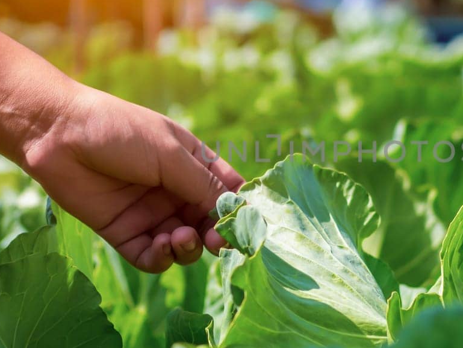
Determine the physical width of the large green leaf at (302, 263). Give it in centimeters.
17.0 cm
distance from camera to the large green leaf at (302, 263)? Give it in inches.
40.3 in
